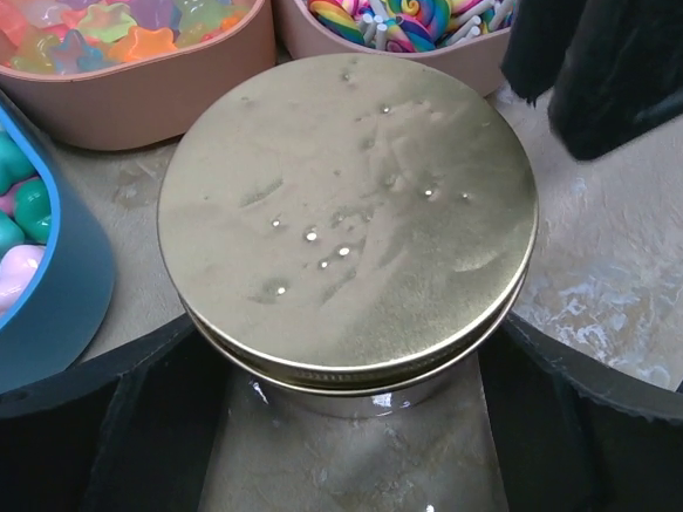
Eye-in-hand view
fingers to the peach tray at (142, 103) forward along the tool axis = 5.5cm
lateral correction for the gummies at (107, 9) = 10.3cm left
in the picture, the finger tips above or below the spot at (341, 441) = above
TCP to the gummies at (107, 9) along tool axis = 11.0cm
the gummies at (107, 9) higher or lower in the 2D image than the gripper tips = higher
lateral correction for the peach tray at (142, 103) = left
